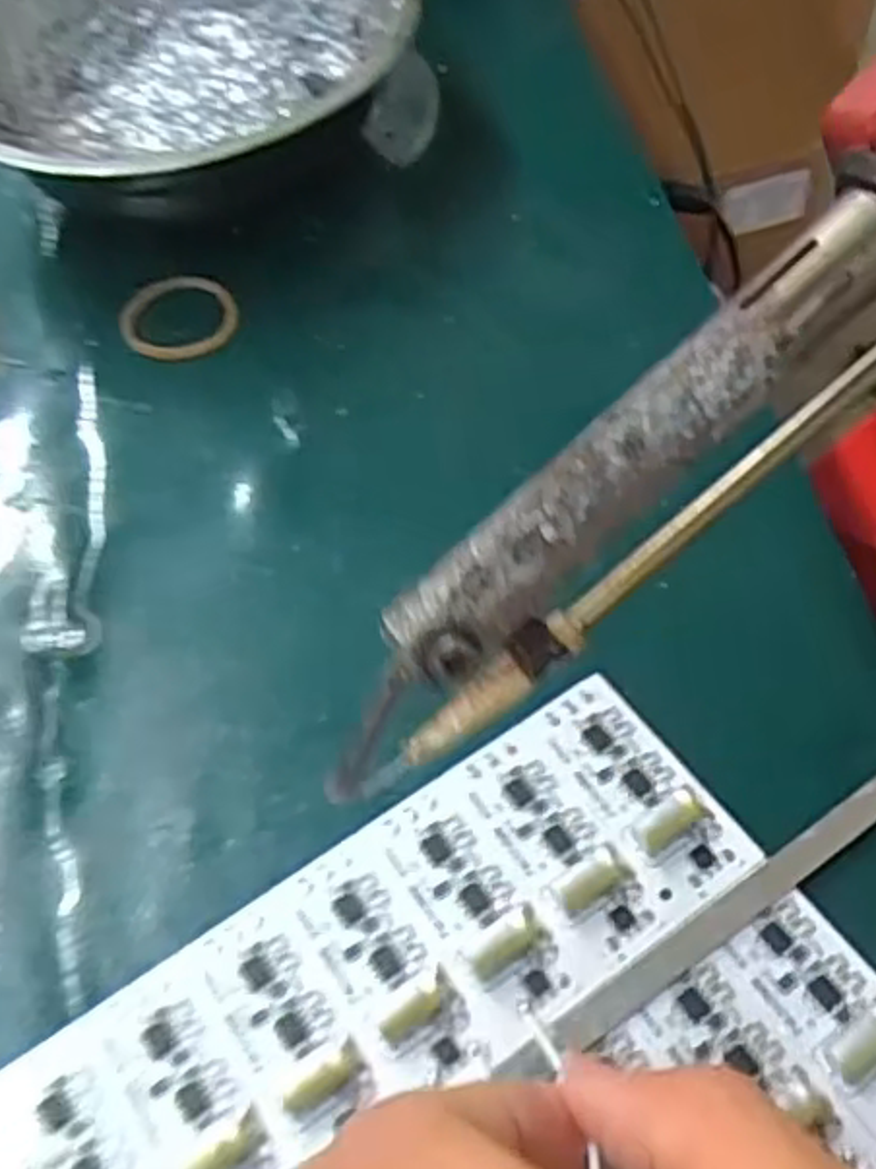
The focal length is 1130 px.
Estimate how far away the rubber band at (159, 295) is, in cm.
28.8
